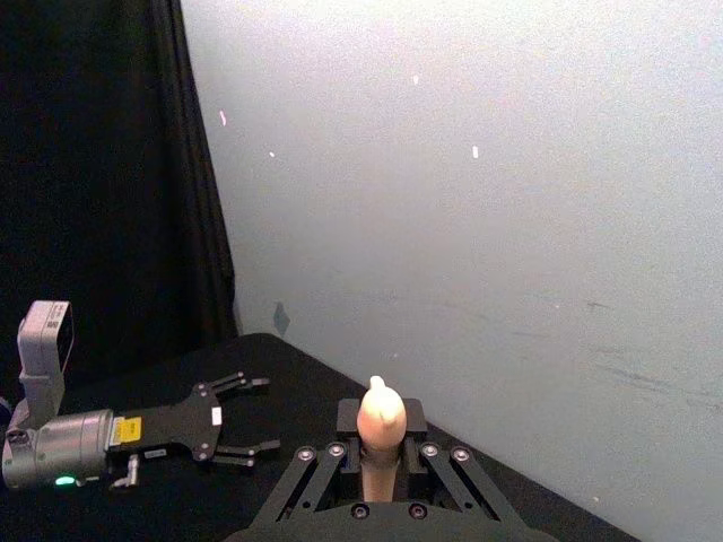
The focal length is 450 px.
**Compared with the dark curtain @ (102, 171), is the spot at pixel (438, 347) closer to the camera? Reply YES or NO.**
YES

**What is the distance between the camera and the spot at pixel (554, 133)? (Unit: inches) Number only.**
15.5

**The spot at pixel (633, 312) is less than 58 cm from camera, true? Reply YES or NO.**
YES

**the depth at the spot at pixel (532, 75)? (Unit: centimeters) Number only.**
39.7

